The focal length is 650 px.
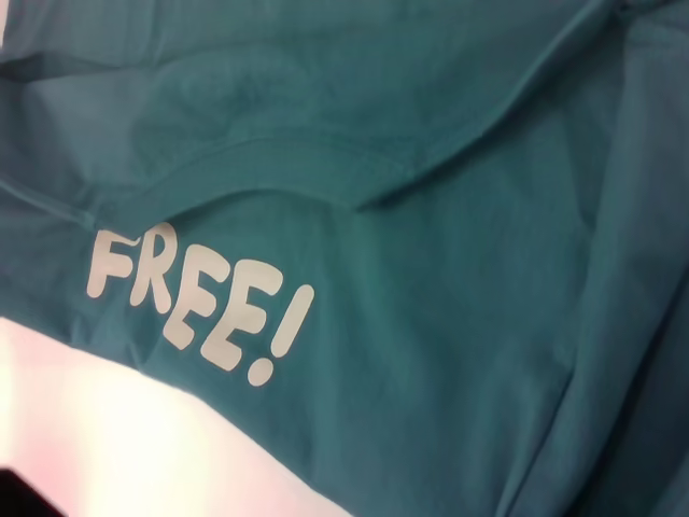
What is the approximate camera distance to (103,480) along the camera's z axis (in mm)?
389

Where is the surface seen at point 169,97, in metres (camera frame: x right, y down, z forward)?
(-0.100, -0.090, 0.361)

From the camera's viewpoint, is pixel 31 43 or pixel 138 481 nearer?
pixel 138 481

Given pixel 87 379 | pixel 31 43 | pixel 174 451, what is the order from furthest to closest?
pixel 31 43, pixel 87 379, pixel 174 451

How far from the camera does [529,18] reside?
24.7 cm

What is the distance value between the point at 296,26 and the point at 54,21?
0.23m

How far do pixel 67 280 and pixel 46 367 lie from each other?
0.198 feet

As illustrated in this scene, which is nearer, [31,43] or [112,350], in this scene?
[112,350]

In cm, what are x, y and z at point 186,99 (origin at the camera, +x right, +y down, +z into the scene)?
(-8.9, -8.7, 35.3)

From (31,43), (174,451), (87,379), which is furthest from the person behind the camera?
(31,43)

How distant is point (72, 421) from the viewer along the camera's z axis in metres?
0.41

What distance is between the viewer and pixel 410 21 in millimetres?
280

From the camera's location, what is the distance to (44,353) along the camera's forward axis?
1.426ft

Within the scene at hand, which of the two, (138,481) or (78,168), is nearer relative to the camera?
(138,481)

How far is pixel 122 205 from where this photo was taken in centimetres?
38.9

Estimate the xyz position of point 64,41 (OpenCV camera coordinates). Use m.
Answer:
(-0.195, -0.149, 0.447)

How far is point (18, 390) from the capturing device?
1.482 feet

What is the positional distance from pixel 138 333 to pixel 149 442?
0.199 ft

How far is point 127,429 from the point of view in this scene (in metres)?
0.38

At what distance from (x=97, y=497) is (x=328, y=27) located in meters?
0.30

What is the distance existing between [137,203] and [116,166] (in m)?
0.03

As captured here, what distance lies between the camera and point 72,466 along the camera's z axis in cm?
40.9

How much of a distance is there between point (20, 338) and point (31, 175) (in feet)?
0.37
